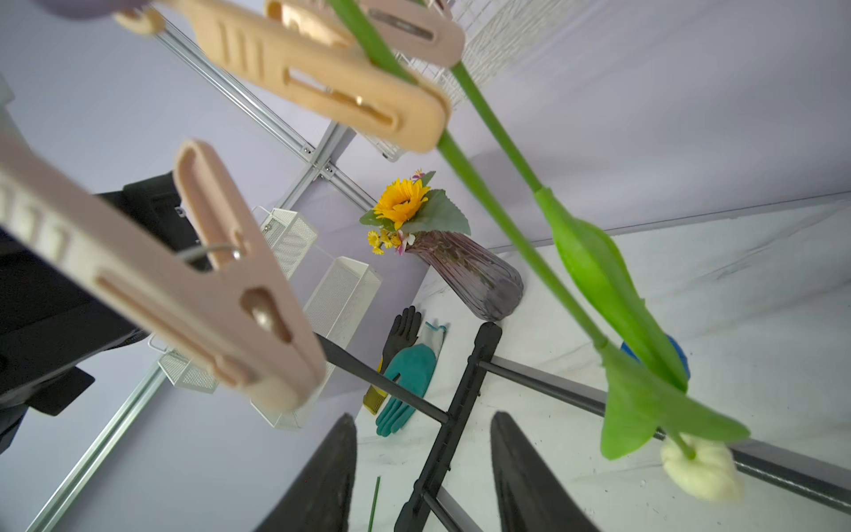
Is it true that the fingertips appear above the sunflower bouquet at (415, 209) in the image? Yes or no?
No
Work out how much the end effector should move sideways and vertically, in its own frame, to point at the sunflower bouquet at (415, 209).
Left: 10 millimetres and down: 29 millimetres
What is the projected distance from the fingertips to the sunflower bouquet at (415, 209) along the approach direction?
305 millimetres
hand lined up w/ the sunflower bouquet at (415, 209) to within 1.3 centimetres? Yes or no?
No
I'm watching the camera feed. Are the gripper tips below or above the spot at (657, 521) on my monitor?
Above
